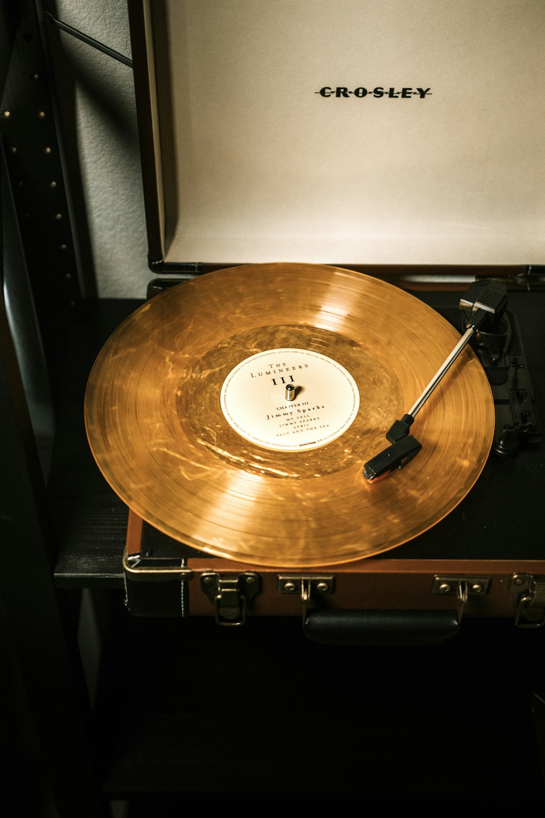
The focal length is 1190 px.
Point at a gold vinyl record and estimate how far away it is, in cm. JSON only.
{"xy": [274, 437], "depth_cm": 85.8}
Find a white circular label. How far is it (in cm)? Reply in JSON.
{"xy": [282, 413], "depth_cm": 87.5}
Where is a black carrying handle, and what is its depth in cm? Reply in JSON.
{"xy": [380, 627], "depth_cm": 81.8}
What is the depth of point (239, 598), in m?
0.818
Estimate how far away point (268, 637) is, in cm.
112.1
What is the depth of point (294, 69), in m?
0.919
